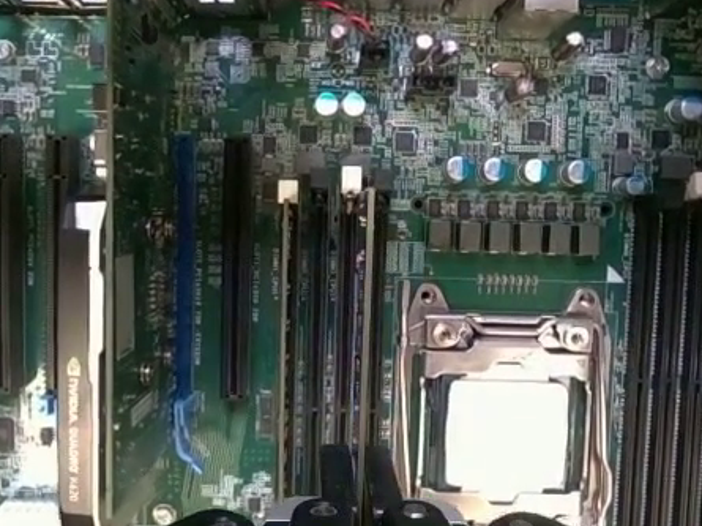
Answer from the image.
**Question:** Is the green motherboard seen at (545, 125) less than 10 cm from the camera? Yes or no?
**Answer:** No

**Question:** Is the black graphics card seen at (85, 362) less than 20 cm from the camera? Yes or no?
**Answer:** Yes

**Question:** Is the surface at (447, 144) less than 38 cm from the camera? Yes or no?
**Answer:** Yes

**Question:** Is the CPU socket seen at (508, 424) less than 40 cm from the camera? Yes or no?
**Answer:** Yes

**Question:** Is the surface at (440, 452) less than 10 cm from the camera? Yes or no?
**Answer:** No

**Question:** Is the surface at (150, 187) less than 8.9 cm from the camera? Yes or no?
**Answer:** No

